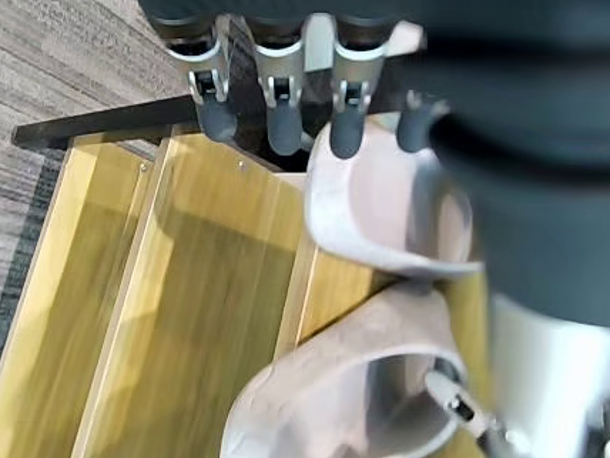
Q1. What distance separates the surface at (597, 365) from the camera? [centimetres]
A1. around 8.9 centimetres

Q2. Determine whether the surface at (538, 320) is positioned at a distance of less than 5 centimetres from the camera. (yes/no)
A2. no

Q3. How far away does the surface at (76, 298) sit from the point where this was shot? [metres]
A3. around 0.506 metres

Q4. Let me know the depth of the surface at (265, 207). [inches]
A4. around 18.4 inches

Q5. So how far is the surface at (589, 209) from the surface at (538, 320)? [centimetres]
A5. around 3.4 centimetres

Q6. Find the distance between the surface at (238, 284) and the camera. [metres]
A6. around 0.446 metres

